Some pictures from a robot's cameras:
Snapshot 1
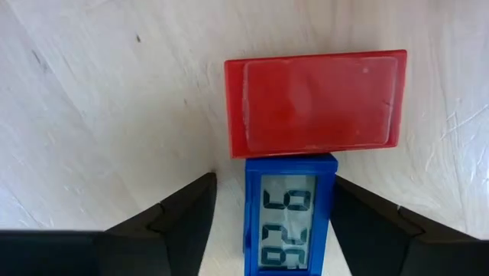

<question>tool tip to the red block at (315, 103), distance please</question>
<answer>4.5 cm.</answer>
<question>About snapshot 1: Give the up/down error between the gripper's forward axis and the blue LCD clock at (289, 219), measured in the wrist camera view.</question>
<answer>Approximately 0.5 cm down.</answer>
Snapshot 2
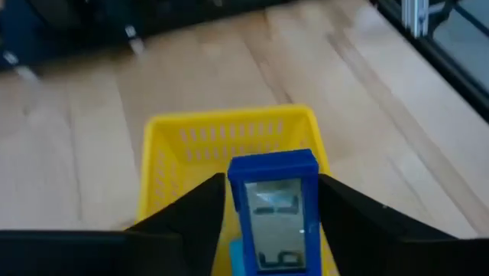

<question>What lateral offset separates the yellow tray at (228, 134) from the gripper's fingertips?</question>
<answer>Something like 2.3 cm to the left.</answer>
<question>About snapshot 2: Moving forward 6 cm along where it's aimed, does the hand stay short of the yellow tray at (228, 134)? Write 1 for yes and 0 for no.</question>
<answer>1</answer>
